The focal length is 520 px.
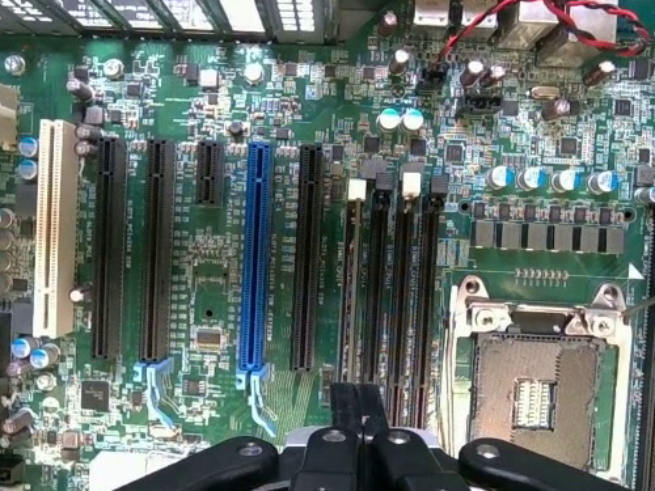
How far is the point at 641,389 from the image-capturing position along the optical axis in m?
0.213

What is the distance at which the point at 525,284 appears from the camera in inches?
8.36

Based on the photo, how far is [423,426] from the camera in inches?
8.25

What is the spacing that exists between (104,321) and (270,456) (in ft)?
0.427

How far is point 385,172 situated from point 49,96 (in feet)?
0.470

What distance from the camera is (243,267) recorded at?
0.207 meters

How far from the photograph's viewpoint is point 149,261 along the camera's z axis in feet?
0.673

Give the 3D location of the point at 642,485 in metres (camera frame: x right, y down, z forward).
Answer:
(0.129, 0.098, 0.211)

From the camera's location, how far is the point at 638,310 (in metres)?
0.213

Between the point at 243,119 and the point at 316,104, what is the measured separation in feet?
0.101

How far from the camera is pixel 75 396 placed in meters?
0.214

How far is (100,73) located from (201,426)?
6.03 inches

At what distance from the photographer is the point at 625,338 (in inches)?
8.30

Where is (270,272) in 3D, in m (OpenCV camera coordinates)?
(-0.024, 0.011, 0.213)

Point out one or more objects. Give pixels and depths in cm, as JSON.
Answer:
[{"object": "motherboard", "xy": [288, 259], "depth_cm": 21.3}]
